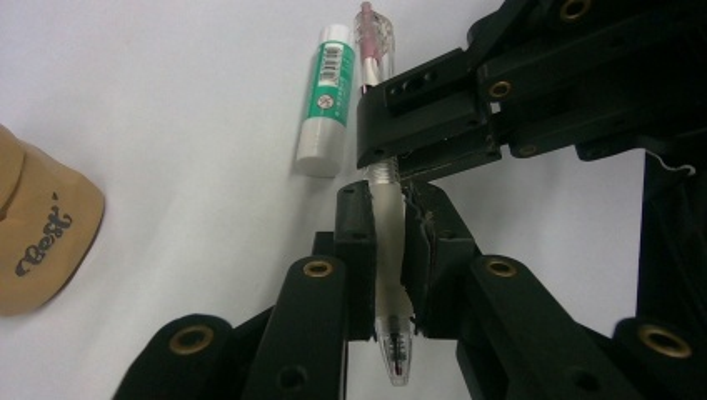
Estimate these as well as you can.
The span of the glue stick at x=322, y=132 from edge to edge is 2.2 centimetres.
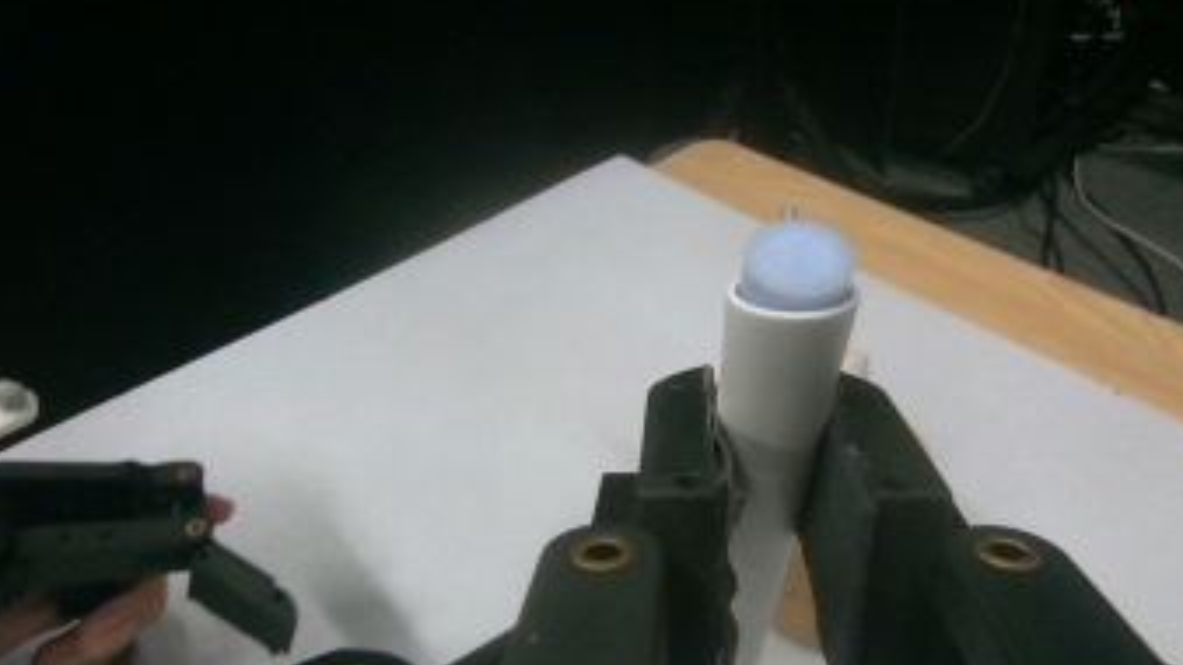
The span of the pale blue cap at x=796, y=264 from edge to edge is 1.1 centimetres.
